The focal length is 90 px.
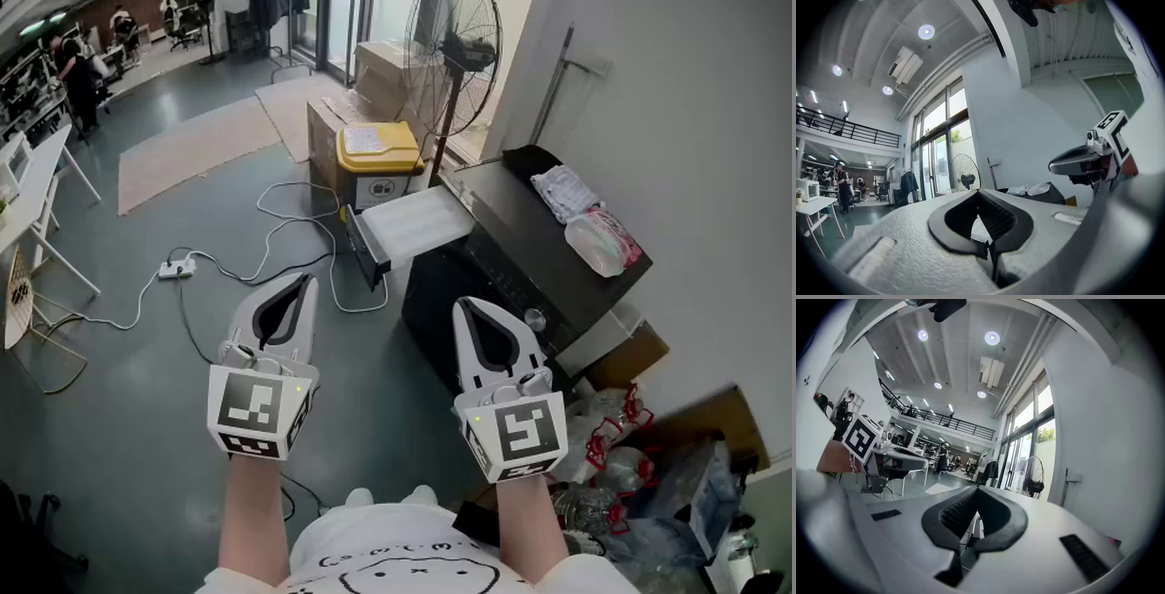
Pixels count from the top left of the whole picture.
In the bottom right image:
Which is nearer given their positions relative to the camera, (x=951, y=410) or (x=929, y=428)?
(x=929, y=428)

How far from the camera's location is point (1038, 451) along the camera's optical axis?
1.949 metres

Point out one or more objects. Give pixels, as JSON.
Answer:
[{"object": "fan", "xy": [1031, 477]}]

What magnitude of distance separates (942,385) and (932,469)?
6.100m

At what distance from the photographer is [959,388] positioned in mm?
5910

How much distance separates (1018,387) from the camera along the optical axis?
3.614 metres

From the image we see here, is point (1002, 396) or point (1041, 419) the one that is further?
point (1002, 396)

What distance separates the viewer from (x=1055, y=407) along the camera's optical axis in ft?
4.003

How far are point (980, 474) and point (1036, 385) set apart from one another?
19.130 feet

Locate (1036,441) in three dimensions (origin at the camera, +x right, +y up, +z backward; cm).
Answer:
(158.6, 4.0, -216.9)

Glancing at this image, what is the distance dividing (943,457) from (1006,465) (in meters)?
3.510

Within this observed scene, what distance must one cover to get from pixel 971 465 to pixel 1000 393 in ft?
18.406

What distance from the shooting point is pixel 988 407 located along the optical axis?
6566mm

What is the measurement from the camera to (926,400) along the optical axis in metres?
6.036

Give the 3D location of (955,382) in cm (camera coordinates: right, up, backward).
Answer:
(-162.3, 423.7, -530.0)

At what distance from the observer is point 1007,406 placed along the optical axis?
17.033ft

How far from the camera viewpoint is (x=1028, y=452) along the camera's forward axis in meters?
2.387

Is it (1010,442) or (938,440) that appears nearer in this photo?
(1010,442)
